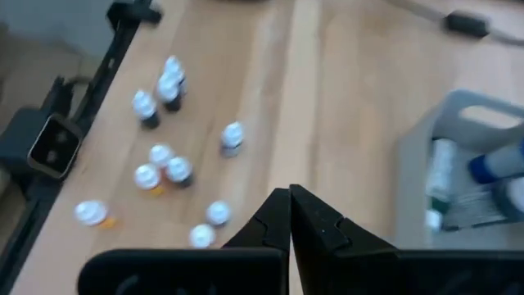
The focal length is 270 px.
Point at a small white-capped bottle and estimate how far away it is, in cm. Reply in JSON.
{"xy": [233, 131], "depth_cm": 23.7}
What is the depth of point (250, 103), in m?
0.299
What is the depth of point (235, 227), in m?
0.245
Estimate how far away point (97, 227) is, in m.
0.228
